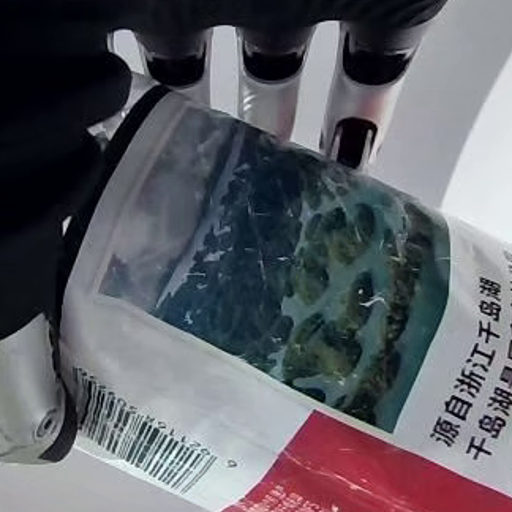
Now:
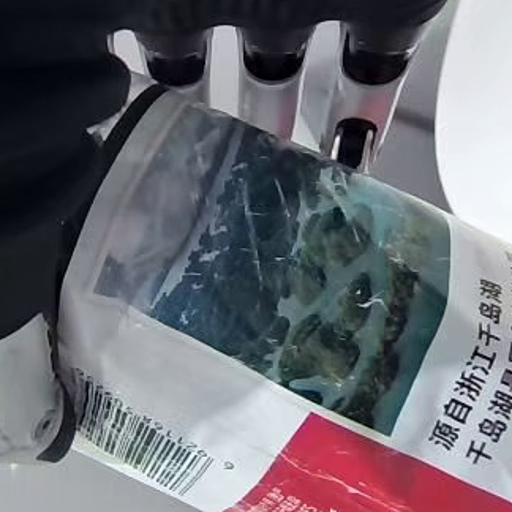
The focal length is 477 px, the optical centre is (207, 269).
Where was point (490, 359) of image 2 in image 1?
moved
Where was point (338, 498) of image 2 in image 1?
moved
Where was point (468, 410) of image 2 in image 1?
moved
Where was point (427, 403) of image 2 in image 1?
moved
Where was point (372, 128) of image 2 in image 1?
on the gripper
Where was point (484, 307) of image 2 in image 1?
moved
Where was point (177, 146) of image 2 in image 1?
moved
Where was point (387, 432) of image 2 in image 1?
moved
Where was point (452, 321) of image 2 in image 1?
moved
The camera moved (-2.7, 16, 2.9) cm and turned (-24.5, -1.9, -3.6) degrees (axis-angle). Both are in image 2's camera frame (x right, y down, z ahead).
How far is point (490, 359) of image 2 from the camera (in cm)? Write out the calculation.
Match in image 1: it moved, so can't triangulate
Depth ~ 8.0 cm
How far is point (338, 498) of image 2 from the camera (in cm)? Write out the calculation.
Match in image 1: it moved, so can't triangulate
Depth ~ 7.9 cm
